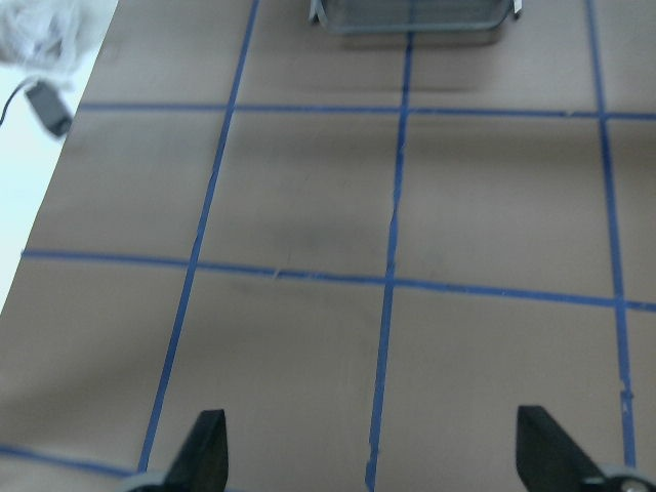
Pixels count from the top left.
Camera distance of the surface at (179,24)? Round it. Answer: 73 centimeters
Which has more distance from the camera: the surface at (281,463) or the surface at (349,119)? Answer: The surface at (349,119)
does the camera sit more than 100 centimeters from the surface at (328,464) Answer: No
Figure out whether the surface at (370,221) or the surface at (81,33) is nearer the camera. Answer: The surface at (370,221)
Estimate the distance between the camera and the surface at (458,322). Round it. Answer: 51 centimeters
